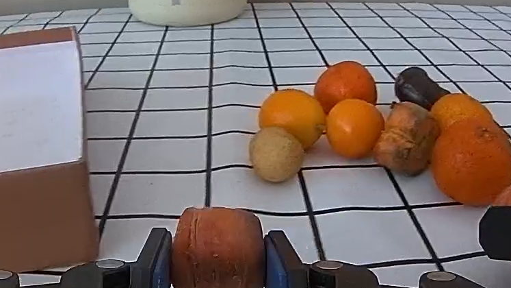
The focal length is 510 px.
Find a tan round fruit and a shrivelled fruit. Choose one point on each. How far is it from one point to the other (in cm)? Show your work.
Tan round fruit: pixel (273, 148), depth ≈ 24.3 cm
Shrivelled fruit: pixel (217, 262), depth ≈ 13.7 cm
Difference across the image ≈ 3.7 cm
Depth difference = 24.3 − 13.7 = 10.6 cm
Straight-line distance = √(difference across the image² + depth difference²) = √(3.7² + 10.6²) = 11.2 cm
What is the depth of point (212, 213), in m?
0.149
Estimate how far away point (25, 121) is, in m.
0.317
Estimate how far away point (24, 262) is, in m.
0.189
